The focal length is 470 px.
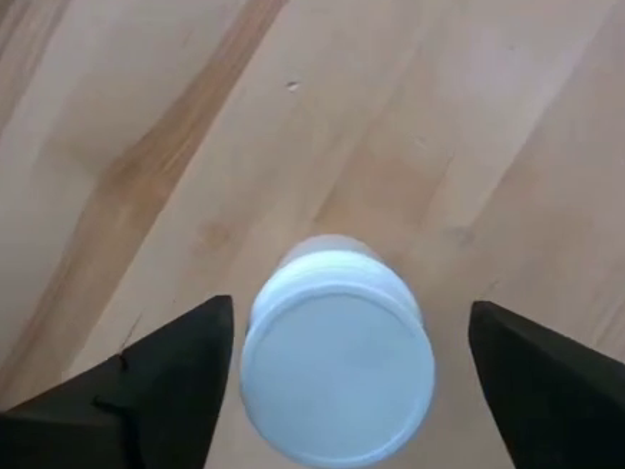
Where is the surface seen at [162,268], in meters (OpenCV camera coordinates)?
(-0.048, 0.011, 0.150)

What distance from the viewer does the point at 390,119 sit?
14.5 cm

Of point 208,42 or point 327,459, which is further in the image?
point 208,42

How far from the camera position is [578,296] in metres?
0.15

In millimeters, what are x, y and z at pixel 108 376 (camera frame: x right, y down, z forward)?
(-29, 20, 66)

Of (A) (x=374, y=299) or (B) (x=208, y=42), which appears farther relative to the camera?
(B) (x=208, y=42)

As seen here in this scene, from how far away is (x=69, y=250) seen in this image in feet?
0.49

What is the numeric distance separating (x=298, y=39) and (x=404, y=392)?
109 mm

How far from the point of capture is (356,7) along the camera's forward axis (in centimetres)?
14.3

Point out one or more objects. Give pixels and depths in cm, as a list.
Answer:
- bottle (340, 367): 8.5 cm

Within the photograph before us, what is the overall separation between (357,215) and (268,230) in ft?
0.09

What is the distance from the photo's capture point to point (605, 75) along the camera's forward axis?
0.467 ft

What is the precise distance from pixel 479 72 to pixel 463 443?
12.0 centimetres

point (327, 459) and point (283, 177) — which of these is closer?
point (327, 459)

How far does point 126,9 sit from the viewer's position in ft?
0.47

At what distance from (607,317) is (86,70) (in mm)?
183

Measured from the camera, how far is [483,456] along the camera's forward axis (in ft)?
0.50

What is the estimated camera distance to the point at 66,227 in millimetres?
150
